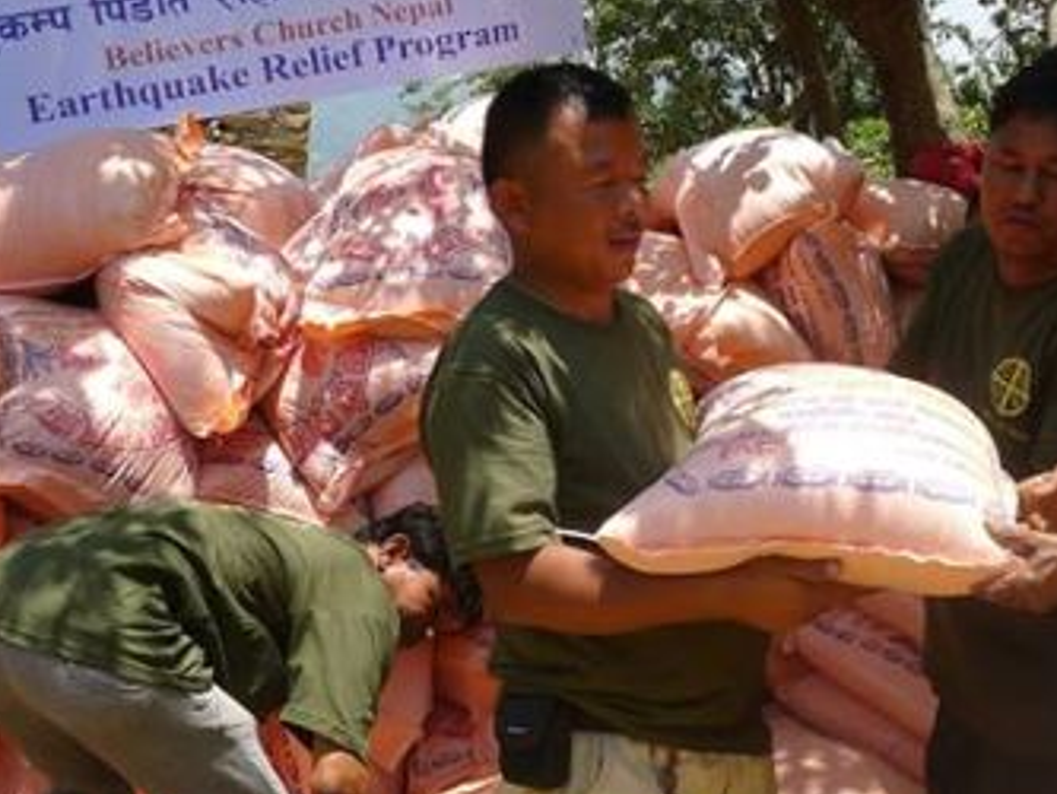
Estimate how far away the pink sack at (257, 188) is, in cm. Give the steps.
Endpoints: (190, 163), (307, 218)
Physical span ≈ 27.5 cm
Span in pixels = √((307 − 190)² + (218 − 163)²) = 129 px
Focal length ≈ 1920 px
Depth = focal length × physical span ÷ span in pixels = 1920 × 27.5 ÷ 129 = 409.3 cm
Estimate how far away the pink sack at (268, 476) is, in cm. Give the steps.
Endpoints: (195, 490), (325, 516)
Physical span ≈ 25.4 cm
Span in pixels = √((325 − 195)² + (516 − 490)²) = 133 px
Depth = focal length × physical span ÷ span in pixels = 1920 × 25.4 ÷ 133 = 366.7 cm
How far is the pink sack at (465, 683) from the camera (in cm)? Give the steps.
Endpoints: (460, 632), (475, 724)
Physical span ≈ 17.8 cm
Span in pixels = √((475 − 460)² + (724 − 632)²) = 93 px
Depth = focal length × physical span ÷ span in pixels = 1920 × 17.8 ÷ 93 = 367.5 cm
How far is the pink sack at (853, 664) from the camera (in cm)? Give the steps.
Endpoints: (794, 631), (934, 722)
Physical span ≈ 32.3 cm
Span in pixels = √((934 − 794)² + (722 − 631)²) = 167 px
Depth = focal length × physical span ÷ span in pixels = 1920 × 32.3 ÷ 167 = 371.4 cm
